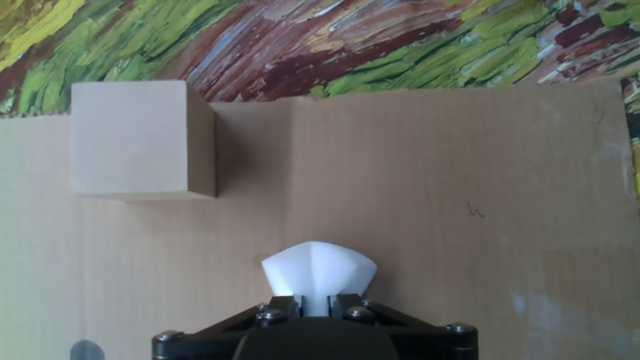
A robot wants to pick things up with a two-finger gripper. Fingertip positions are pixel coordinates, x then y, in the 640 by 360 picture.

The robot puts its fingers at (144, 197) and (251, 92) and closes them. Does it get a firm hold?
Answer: No

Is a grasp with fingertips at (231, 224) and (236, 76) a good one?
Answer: No

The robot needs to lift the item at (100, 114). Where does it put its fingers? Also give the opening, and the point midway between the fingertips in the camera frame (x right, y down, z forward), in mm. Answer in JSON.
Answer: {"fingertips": [[140, 215], [162, 79]], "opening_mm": 79, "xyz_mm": [-98, -17, 259]}

